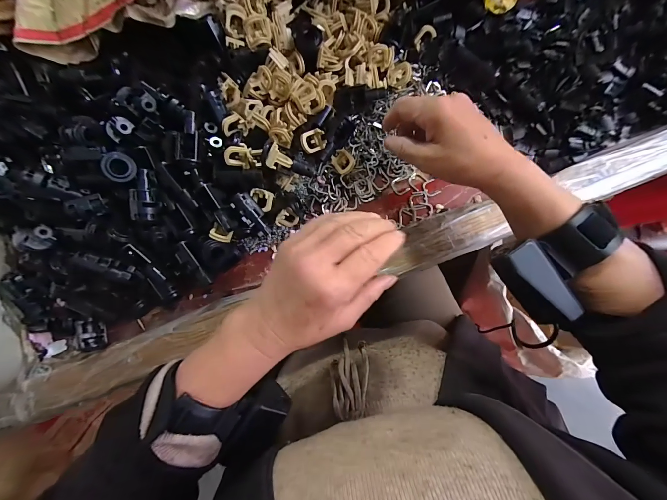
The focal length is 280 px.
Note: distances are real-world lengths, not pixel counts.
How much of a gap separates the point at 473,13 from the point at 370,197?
0.812 ft

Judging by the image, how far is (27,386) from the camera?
304 mm

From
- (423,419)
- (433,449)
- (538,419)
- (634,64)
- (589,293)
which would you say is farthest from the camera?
(634,64)

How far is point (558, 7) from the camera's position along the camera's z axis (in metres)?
0.34

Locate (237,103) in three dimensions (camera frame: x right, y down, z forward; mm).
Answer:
(-105, -160, 308)

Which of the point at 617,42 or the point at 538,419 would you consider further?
the point at 617,42

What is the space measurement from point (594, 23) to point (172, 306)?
23.01 inches

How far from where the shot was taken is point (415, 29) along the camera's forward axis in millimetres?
331

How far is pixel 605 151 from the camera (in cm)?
32.1

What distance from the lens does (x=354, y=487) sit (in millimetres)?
136

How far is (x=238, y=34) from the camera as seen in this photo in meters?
0.30

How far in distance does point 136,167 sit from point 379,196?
0.829 feet

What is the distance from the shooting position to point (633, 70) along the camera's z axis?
30.9 cm

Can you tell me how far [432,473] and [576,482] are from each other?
0.06 metres

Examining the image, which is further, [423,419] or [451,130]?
[451,130]

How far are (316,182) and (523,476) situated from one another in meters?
0.29

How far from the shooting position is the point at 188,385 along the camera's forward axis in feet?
0.64

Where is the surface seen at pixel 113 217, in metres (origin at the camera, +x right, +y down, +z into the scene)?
(-0.232, -0.035, 0.297)

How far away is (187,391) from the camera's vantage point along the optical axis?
191 millimetres

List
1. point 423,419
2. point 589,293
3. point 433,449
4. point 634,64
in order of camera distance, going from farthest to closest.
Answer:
point 634,64 → point 589,293 → point 423,419 → point 433,449

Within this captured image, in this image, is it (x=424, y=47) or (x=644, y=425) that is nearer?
(x=644, y=425)

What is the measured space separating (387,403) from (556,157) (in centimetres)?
32.3

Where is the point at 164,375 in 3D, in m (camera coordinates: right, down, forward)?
(-0.123, 0.091, 0.204)
